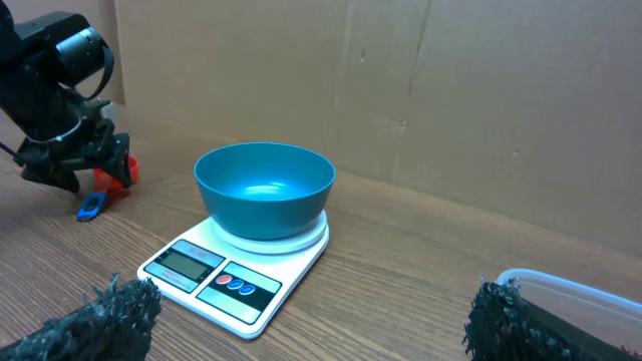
1. Estimate how far from the lens the blue bowl located at (266, 181) is. I need it in cm.
~47.2 centimetres.
2. will need to grip the blue bowl located at (266, 181), how wide is it
I need it in cm.
~13.6 centimetres.
3. how far apart the blue bowl located at (266, 181) and the white scale located at (231, 276)
I need it in cm.
~16.8 centimetres.
